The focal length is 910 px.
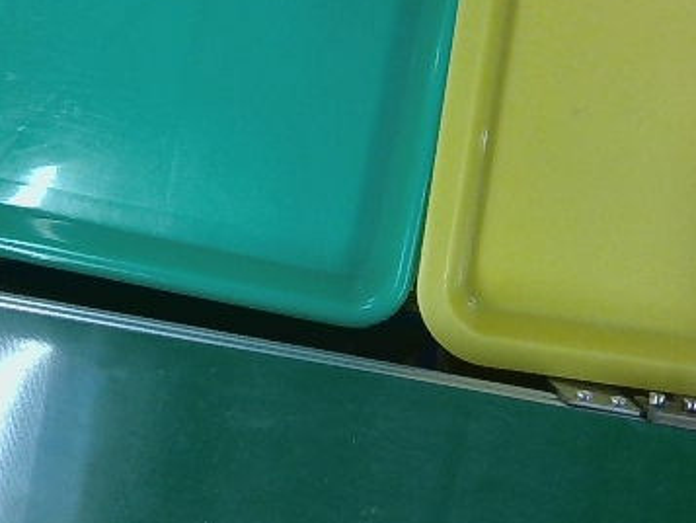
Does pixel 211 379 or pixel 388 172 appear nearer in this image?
pixel 211 379

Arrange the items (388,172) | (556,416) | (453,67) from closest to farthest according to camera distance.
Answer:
1. (556,416)
2. (453,67)
3. (388,172)

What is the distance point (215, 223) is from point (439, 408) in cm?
14.6

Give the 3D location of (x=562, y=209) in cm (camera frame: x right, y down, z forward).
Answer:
(10.4, -2.5, 43.7)

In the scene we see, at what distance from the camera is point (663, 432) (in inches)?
14.94

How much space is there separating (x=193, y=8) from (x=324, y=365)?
0.606ft

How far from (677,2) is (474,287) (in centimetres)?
16.5

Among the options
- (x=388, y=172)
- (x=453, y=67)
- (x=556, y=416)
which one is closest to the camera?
(x=556, y=416)

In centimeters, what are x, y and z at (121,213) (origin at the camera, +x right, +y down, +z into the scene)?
(-11.1, -2.3, 44.7)

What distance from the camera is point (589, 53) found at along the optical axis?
0.429 metres

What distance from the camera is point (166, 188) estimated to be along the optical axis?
17.52 inches

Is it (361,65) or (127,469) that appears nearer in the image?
(127,469)

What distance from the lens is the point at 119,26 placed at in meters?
0.438

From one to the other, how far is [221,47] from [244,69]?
0.050 ft

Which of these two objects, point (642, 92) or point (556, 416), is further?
point (642, 92)

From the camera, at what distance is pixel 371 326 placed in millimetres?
445

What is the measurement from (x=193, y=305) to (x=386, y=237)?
100 millimetres

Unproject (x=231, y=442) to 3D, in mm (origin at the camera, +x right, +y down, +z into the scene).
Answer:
(-50, 77, 388)

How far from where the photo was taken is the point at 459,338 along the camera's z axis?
1.369ft

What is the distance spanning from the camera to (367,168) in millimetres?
440

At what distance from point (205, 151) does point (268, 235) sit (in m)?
0.051

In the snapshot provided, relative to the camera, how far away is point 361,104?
0.437 meters

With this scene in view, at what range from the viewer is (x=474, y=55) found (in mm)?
411
